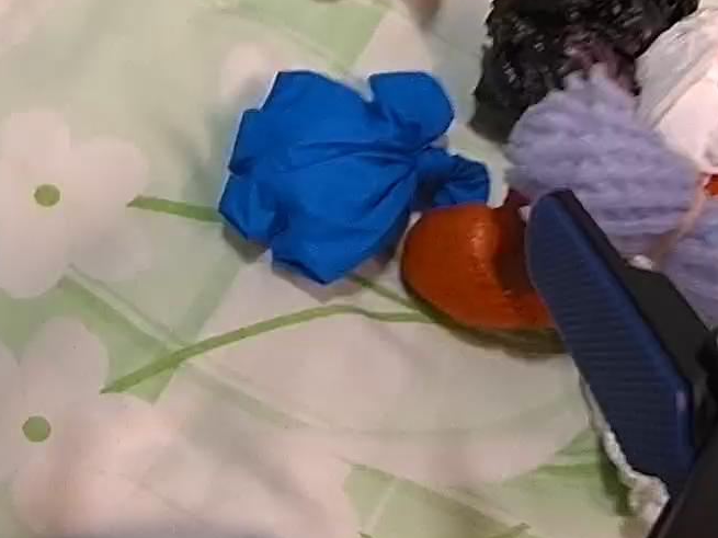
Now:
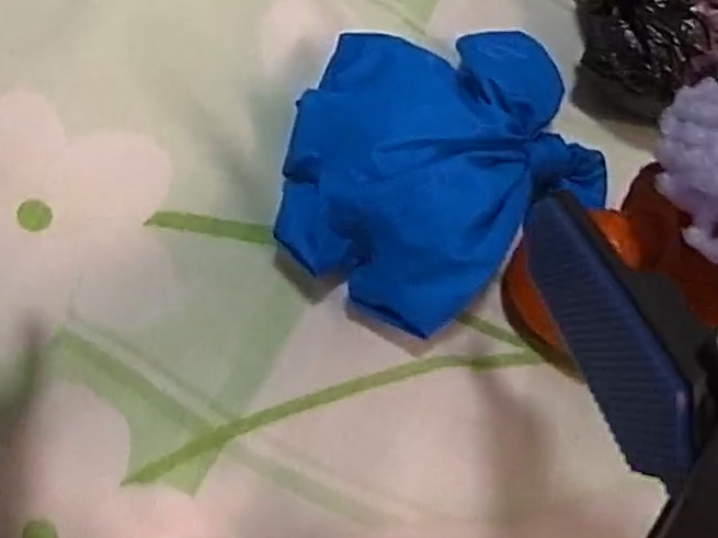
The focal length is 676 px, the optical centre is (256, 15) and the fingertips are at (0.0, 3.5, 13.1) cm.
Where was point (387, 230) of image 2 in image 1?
[297, 205]
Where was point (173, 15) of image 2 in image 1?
[155, 58]
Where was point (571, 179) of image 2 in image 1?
[455, 182]
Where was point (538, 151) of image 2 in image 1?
[425, 159]
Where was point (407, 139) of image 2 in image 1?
[315, 141]
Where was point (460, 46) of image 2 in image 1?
[372, 82]
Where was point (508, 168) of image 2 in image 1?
[395, 167]
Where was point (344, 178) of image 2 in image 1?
[269, 168]
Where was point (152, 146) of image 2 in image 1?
[135, 150]
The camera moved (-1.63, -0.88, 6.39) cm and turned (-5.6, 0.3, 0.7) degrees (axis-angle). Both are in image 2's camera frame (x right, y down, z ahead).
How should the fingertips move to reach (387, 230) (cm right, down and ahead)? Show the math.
Match in image 1: (297, 205)
Lens distortion: small
Corrected for the turn = (297, 205) rotated by (5.6, -0.3, -0.7) degrees = (294, 135)
Parallax in y = 135 - 230 = -95 px
Pixels from centre = 135 - 15 = 120 px
Depth = (focal length * move down - pixels from centre * move ahead) / parallax = (676 * (-0.88) - 120 * 6.39) / (-95) = (-594.88 - 766.8) / (-95) = -1361.68 / (-95) = 14.3 cm
Right of the camera: about 2.9 cm
Down from the camera: about 4.8 cm
Offset = (right, down, depth) - fingertips = (2.9, 4.8, 14.3) - (0.0, 3.5, 13.1) = (2.9, 1.3, 1.2) cm
Between the fingers? maybe
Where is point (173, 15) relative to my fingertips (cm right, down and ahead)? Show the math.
Match in image 1: (155, 58)
Lens distortion: small
Corrected for the turn = (155, 58) rotated by (5.6, -0.3, -0.7) degrees = (152, -7)
Parallax in y = -7 - 15 = -22 px
Pixels from centre = -7 - 15 = -22 px
Depth = (focal length * move down - pixels from centre * move ahead) / parallax = (676 * (-0.88) - (-22) * 6.39) / (-22) = (-594.88 - (-140.58)) / (-22) = -454.3 / (-22) = 20.7 cm
Right of the camera = (x - centre x) * depth / focal length = (173 - 256) * 20.7 / 676 = -2.5 cm
Down from the camera = (y - centre y) * depth / focal length = (15 - 15) * 20.7 / 676 = 0.0 cm
Offset = (right, down, depth) - fingertips = (-2.5, 0.0, 20.7) - (0.0, 3.5, 13.1) = (-2.5, -3.5, 7.6) cm
Between the fingers? no
